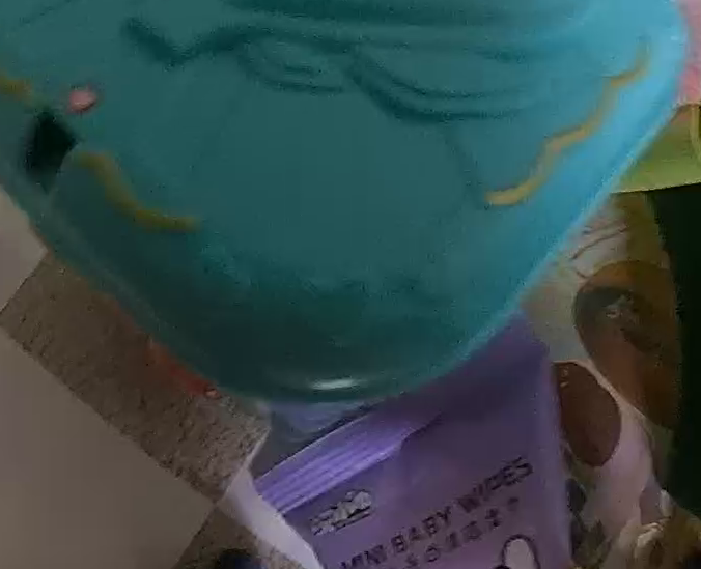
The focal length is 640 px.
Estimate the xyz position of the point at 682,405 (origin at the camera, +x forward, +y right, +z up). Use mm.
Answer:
(129, 75, -26)

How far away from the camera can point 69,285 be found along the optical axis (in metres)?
0.13

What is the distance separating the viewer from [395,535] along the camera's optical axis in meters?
0.10

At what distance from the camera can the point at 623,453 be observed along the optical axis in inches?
5.37

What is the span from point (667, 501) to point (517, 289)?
0.11 m

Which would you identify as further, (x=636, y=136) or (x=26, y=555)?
(x=26, y=555)

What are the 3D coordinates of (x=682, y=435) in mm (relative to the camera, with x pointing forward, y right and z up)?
(128, 75, -33)

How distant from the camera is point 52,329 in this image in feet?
0.43

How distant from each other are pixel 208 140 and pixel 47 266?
101 millimetres

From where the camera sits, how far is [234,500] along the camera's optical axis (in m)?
0.12

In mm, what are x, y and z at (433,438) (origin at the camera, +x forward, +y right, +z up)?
(109, 14, -27)

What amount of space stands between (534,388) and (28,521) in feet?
0.35

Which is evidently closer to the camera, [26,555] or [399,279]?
[399,279]

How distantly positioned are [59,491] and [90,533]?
1.1 cm

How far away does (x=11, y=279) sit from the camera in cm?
13.3

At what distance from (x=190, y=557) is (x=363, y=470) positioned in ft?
0.14

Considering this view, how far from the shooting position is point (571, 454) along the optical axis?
0.443 feet

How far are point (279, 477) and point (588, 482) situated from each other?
7.0 centimetres

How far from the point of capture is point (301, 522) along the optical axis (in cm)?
11.8

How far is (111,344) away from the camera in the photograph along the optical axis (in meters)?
0.13

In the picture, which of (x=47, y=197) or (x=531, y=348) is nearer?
(x=47, y=197)
